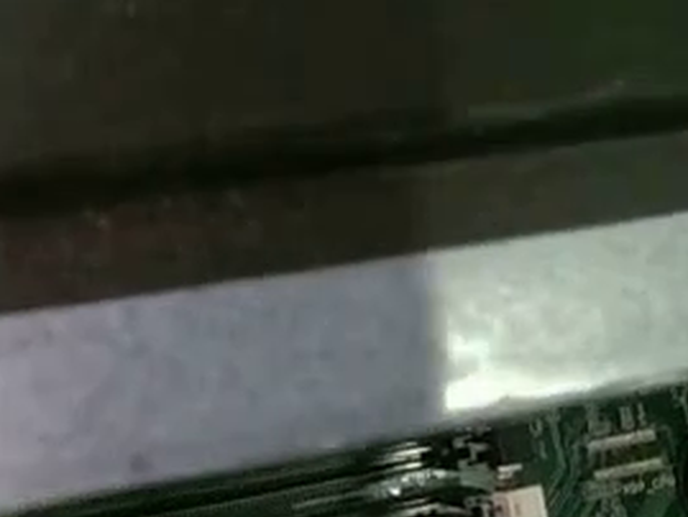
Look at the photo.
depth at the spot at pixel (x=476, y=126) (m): 0.04
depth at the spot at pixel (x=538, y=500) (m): 0.18
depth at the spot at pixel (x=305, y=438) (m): 0.04
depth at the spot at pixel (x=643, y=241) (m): 0.04
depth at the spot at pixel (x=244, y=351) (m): 0.03
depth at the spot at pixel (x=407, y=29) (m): 0.04
